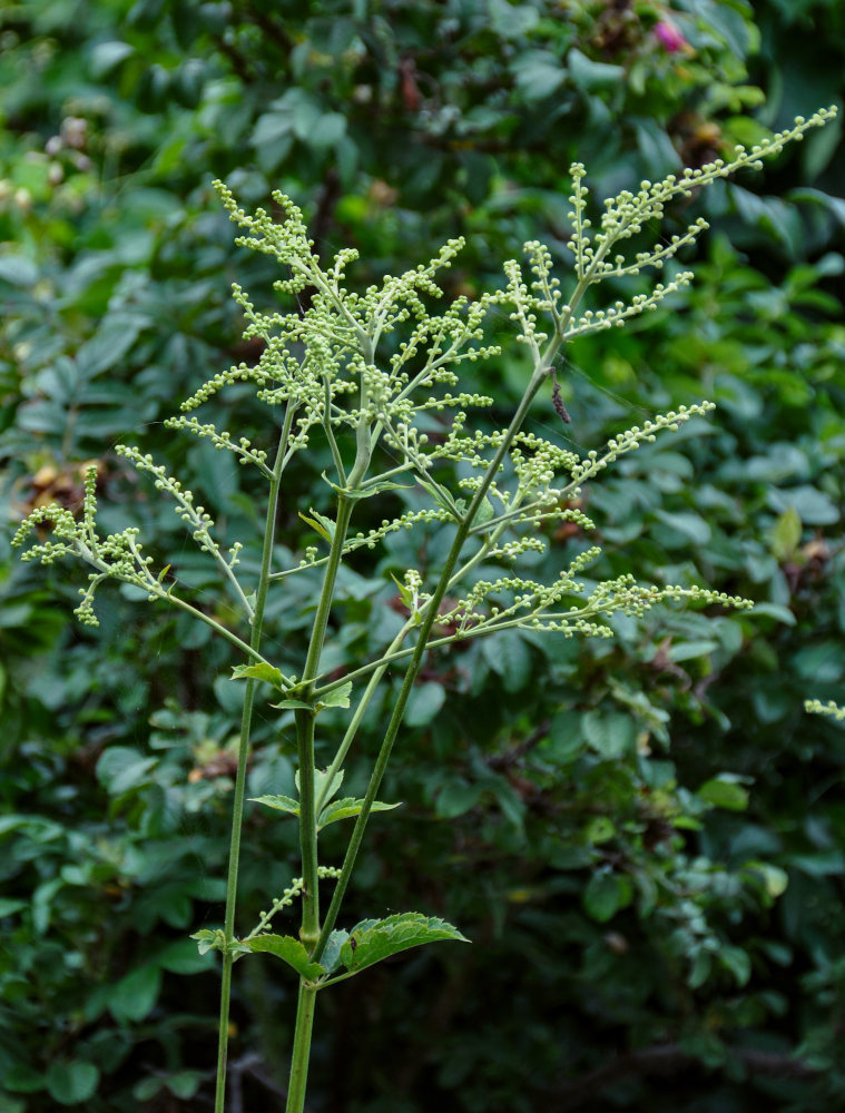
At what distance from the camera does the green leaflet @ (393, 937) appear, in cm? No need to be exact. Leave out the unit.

89

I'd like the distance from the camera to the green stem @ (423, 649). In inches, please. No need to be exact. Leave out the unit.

33

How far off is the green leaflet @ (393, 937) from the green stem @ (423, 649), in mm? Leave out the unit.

157

